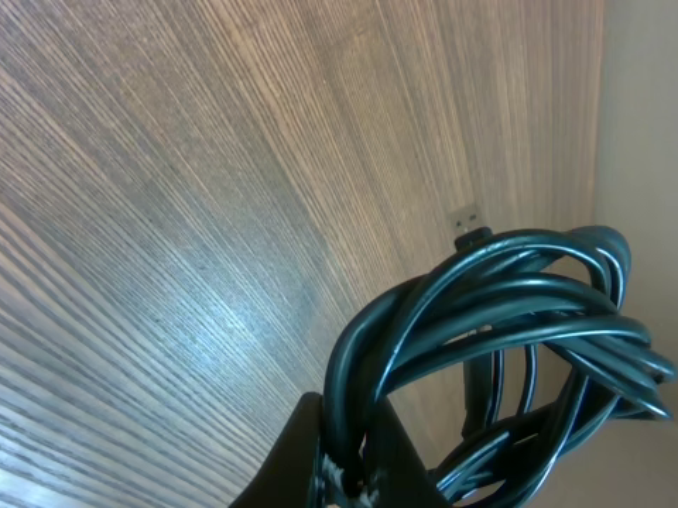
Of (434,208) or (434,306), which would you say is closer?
(434,306)

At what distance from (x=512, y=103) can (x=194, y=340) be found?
332mm

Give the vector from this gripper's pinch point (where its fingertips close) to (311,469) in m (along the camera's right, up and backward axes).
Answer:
(-0.005, 0.004, 0.032)

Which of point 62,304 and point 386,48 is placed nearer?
point 62,304

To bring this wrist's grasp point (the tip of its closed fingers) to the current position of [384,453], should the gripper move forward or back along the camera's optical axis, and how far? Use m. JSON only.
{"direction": "back", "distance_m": 0.028}

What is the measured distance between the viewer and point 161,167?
0.758ft

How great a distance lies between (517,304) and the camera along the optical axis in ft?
0.34

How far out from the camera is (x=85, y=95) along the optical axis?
0.20 meters

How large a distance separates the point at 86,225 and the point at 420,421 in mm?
434

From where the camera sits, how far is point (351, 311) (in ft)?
1.22

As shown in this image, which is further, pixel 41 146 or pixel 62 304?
pixel 62 304

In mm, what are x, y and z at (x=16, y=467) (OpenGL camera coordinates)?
(-170, -113, -242)

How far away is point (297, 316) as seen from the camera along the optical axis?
13.17 inches

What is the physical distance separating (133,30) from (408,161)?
0.679 feet

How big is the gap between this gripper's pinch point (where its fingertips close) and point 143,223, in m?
0.18

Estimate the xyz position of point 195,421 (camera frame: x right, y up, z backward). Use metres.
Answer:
(-0.097, -0.113, -0.310)

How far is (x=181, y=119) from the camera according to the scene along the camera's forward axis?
0.749ft

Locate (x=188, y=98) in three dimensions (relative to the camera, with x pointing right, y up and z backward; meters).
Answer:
(-0.074, 0.077, -0.226)

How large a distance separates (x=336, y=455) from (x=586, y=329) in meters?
0.06

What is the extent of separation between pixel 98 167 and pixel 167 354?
11.9 cm

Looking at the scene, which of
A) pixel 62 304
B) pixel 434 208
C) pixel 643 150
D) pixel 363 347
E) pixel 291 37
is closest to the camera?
pixel 363 347

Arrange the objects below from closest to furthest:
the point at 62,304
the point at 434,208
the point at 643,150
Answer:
the point at 62,304 → the point at 434,208 → the point at 643,150

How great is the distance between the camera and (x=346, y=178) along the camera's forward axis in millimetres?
314

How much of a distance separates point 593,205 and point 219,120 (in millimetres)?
565

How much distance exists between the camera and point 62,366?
0.779 feet

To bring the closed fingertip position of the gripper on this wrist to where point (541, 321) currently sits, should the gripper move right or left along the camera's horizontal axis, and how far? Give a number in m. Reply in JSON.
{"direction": "right", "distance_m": 0.046}

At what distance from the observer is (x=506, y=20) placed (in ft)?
1.17
